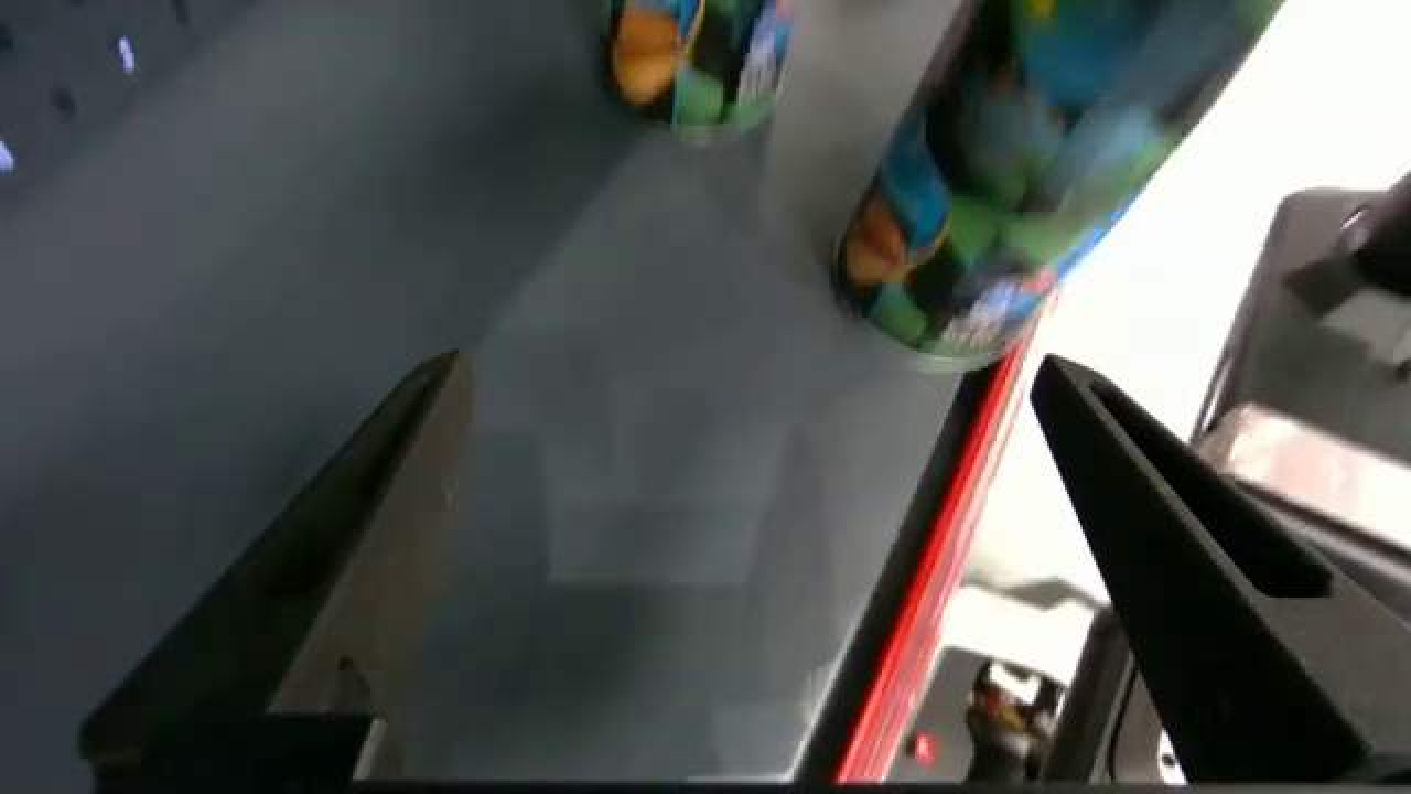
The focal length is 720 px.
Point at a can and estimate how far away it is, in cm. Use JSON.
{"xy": [1070, 84], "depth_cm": 13.9}
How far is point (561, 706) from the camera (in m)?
0.170
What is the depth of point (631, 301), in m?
0.214
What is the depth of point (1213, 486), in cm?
9.5
